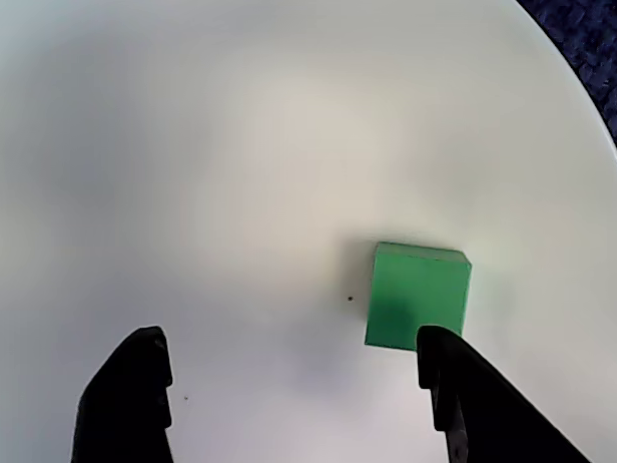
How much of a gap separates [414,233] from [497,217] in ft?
0.069

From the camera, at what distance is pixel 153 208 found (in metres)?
0.136

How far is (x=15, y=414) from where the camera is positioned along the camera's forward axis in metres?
0.144

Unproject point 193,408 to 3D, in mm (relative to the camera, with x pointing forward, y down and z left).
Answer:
(138, 47, 31)

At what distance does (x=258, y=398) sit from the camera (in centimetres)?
13.6

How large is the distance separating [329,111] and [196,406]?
0.274ft

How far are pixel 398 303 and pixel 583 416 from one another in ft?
0.222

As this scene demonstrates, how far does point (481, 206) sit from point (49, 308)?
12.1cm

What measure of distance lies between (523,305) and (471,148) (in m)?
0.041

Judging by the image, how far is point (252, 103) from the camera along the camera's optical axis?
0.132 meters

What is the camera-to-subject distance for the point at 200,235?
0.135m

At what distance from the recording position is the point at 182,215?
135 millimetres

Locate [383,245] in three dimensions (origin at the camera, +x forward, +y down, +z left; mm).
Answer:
(128, 3, -17)

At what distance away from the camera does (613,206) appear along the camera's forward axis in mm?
125

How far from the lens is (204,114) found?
13.3 centimetres

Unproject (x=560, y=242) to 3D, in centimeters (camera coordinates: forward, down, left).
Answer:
(12.7, 0.3, -6.3)

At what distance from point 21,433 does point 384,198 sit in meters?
0.138

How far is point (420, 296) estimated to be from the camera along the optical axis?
118 mm
